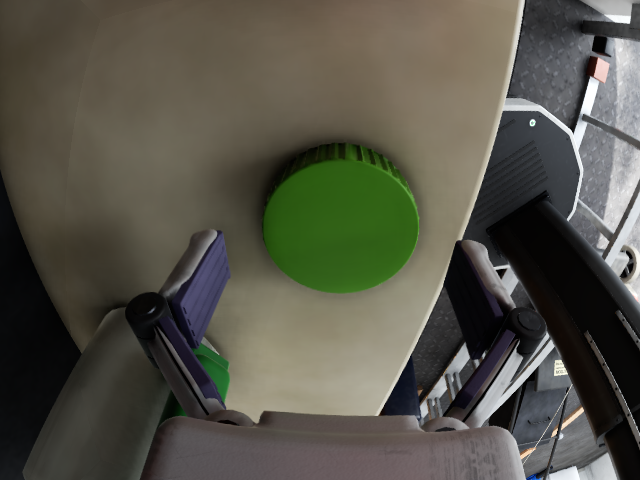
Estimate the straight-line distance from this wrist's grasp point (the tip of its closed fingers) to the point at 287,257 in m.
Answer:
0.033

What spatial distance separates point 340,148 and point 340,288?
0.234ft

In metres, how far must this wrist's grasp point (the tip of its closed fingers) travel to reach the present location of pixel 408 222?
0.037

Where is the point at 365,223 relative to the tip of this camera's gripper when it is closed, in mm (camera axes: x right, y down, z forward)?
(13, -15, 10)

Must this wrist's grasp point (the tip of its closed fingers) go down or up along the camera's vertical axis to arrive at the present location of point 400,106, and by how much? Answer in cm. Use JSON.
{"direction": "up", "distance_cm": 6.9}

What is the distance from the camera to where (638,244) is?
1176 millimetres

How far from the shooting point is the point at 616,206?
1.076 meters

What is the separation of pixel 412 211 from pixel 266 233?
6.8 centimetres

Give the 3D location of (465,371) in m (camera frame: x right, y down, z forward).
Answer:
(0.894, 0.808, 1.748)

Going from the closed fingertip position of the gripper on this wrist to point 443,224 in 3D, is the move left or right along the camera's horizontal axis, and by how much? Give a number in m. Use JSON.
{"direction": "right", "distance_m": 0.060}

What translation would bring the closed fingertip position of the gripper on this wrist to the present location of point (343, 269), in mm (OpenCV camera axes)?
(4, 7, 25)

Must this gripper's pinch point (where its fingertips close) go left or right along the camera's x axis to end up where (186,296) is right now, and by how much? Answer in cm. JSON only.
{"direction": "left", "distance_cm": 5.1}

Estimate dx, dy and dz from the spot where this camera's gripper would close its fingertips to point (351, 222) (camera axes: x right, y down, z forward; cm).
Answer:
(0.6, -1.5, 1.0)

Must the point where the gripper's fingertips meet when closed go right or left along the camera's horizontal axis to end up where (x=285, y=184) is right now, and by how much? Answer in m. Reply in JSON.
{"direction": "left", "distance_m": 0.023}

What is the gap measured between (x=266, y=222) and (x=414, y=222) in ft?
0.223

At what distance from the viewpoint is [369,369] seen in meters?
0.249

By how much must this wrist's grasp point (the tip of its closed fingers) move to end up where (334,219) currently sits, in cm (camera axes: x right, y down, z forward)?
(-0.1, -1.7, 1.0)

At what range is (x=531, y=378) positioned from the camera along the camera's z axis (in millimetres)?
1363

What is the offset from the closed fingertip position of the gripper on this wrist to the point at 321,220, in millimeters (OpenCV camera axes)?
(-7, -16, 10)

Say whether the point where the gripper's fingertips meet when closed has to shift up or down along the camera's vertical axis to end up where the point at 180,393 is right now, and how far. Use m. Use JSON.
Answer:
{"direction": "down", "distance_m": 0.034}
